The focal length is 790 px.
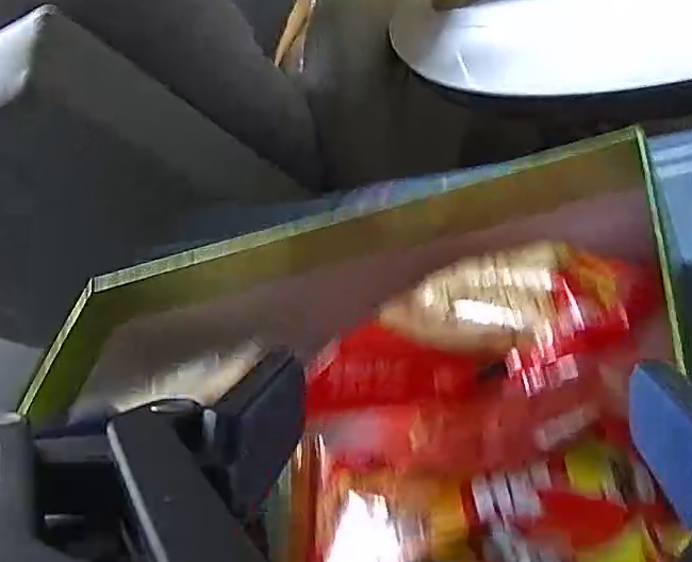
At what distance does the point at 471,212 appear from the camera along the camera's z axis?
0.304 metres

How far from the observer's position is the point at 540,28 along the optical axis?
2.418 feet

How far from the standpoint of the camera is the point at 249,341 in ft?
1.176

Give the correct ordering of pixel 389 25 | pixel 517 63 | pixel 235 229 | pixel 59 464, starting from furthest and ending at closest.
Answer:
pixel 389 25
pixel 517 63
pixel 235 229
pixel 59 464

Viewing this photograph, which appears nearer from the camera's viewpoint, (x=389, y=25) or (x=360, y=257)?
(x=360, y=257)

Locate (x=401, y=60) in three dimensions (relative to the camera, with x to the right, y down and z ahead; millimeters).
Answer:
(58, -238, 834)

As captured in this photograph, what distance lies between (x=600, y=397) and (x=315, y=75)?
636 mm

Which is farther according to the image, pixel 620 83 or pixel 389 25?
pixel 389 25

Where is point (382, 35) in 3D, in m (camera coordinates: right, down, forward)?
(0.040, -0.287, 0.899)

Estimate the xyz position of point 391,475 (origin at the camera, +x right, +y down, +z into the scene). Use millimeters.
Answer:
(13, 60, 241)

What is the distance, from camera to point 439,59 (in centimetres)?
79.3

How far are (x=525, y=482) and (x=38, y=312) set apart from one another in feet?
2.553

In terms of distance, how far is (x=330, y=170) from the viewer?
80.7 cm

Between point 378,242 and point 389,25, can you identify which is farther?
point 389,25

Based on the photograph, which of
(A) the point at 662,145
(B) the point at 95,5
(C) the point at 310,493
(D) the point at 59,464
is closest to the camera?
(D) the point at 59,464

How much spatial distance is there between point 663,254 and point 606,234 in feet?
0.213

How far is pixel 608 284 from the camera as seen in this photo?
0.217 meters

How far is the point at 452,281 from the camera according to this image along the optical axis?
266 millimetres

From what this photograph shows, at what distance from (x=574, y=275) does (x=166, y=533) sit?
0.596 feet

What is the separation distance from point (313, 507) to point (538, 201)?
0.140 metres

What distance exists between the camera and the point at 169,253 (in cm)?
52.3

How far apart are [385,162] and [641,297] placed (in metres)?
0.652

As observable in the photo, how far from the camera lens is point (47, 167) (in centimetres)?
57.4
